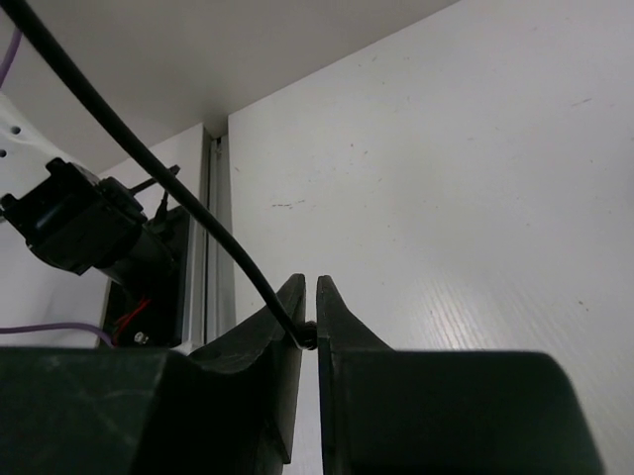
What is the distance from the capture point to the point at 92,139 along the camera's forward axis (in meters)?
0.604

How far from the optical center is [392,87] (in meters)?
0.490

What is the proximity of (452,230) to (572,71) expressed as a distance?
0.223 m

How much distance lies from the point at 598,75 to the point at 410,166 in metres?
0.198

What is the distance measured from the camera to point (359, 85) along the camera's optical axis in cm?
52.4

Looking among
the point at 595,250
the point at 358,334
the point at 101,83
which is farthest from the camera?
the point at 101,83

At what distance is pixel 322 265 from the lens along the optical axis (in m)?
0.356

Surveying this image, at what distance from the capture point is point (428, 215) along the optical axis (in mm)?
345

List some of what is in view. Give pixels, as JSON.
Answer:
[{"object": "thin black cable", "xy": [150, 168]}]

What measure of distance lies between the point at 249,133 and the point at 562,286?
441 mm

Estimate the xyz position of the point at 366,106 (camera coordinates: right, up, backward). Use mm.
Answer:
(51, 161, -487)

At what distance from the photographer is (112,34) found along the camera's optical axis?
504 millimetres

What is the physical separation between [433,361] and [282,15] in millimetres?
589

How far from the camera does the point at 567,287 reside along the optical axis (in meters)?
0.262

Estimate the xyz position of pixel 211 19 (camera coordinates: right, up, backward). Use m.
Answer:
(-0.152, 0.287, -0.514)

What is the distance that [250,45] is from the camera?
548 millimetres

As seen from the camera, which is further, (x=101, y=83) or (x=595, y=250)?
(x=101, y=83)

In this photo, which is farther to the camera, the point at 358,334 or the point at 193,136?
the point at 193,136
